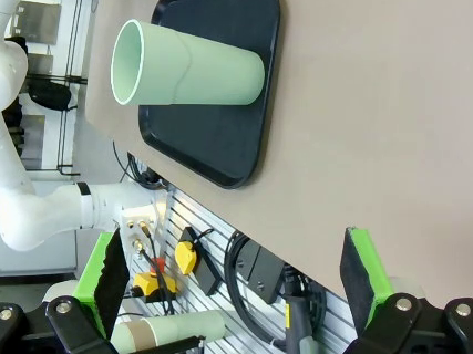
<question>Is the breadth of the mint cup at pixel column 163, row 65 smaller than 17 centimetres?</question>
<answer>yes</answer>
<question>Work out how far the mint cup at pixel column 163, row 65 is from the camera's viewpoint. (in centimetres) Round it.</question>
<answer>38</answer>
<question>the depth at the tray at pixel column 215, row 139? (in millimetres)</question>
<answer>545</answer>
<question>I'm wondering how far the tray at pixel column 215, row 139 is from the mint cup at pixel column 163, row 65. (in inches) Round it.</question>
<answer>7</answer>
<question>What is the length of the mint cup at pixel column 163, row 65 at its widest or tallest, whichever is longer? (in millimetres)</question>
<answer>170</answer>
